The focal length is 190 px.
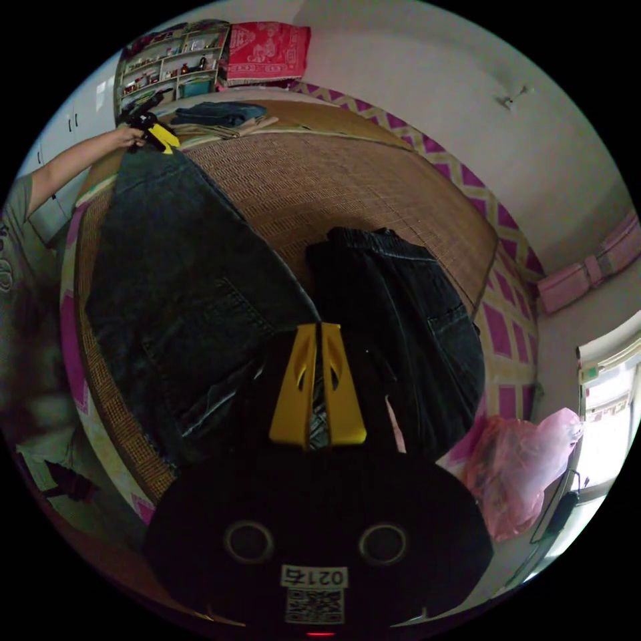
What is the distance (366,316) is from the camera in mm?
239

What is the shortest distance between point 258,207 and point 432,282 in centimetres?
38.4

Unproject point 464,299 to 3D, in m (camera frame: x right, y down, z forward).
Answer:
(0.435, -0.077, 0.477)

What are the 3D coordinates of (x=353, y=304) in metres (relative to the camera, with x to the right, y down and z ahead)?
(0.042, -0.027, 0.249)

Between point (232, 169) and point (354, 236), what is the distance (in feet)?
1.340

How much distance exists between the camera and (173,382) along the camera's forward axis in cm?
18.1

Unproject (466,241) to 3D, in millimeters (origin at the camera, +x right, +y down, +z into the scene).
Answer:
(645, -371, 647)

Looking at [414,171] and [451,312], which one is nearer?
[451,312]

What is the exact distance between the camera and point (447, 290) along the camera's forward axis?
329 mm

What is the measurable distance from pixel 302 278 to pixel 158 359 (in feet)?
0.820

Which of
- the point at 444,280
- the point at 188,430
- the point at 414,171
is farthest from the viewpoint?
the point at 414,171

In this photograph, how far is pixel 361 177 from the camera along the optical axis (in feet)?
1.710

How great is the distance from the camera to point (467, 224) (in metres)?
0.755

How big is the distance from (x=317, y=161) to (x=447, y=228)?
1.828ft

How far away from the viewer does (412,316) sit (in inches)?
10.04

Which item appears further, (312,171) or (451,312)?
(312,171)

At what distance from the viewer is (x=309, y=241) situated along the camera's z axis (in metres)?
0.350

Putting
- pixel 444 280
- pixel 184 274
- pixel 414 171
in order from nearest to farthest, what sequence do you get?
pixel 184 274
pixel 444 280
pixel 414 171

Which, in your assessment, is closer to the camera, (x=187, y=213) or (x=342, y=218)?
(x=187, y=213)

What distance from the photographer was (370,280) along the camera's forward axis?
9.83 inches

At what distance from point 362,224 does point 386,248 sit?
0.176 meters

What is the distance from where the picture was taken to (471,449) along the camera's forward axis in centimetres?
32.7

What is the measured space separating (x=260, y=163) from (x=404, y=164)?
2.733ft
